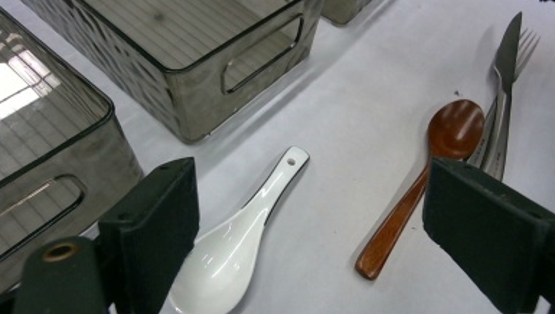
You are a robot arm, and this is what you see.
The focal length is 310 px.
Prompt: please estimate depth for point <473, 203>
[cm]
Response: 7.5

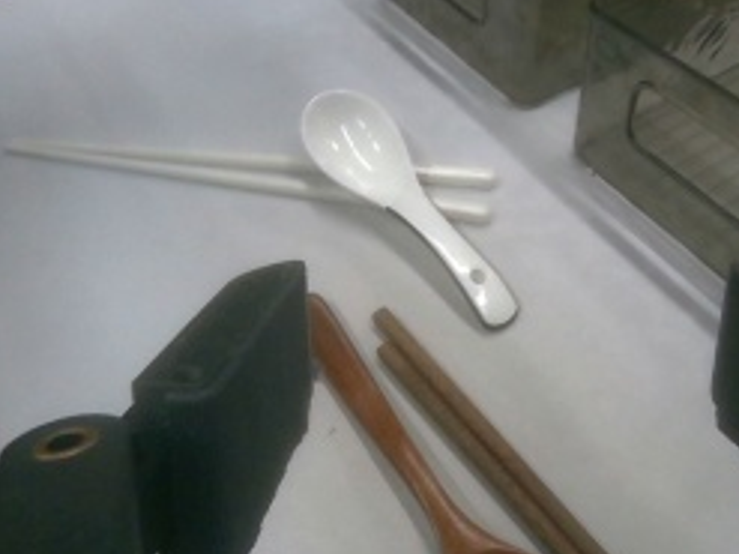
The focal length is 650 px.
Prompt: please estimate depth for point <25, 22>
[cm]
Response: 42.6

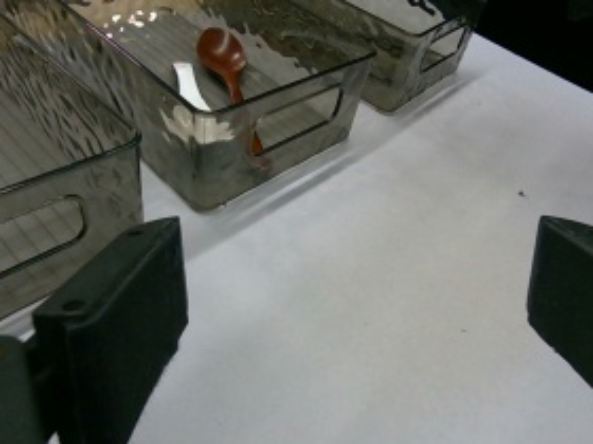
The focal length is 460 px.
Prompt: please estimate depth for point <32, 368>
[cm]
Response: 6.9

